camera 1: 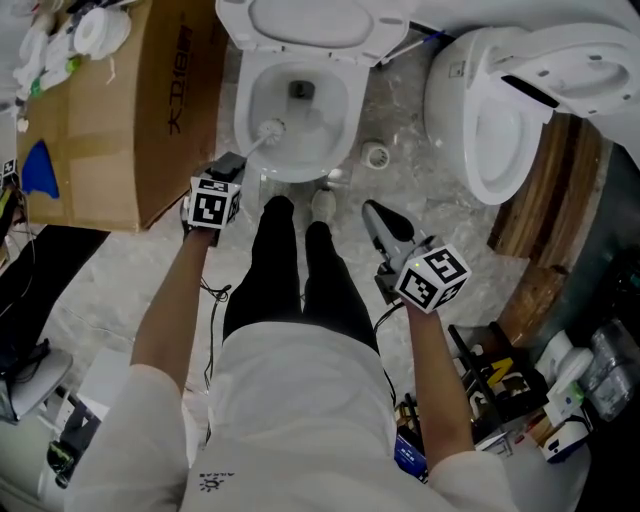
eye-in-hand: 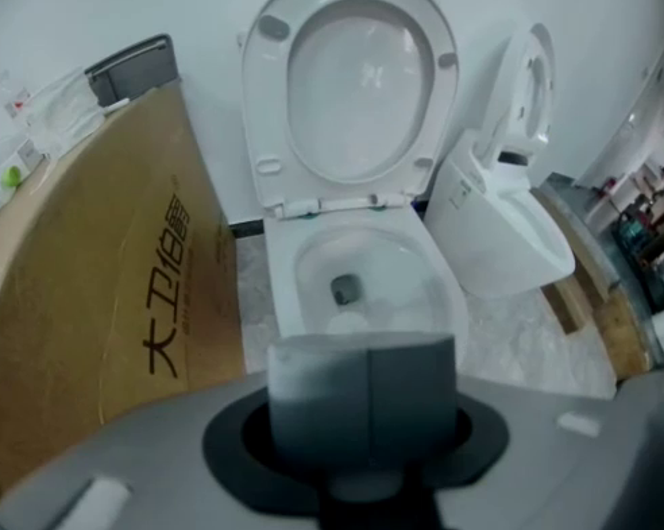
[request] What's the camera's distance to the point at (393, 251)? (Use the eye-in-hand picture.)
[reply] Approx. 0.48 metres
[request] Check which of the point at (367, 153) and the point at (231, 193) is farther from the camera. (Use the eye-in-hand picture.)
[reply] The point at (231, 193)
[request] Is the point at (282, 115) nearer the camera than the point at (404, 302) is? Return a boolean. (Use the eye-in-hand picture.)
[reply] True
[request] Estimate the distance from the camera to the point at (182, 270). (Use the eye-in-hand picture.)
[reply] Approx. 0.36 metres
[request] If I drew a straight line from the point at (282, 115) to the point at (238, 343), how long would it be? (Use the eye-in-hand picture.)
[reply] Approx. 0.62 metres
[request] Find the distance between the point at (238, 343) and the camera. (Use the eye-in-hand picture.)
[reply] Approx. 0.60 metres
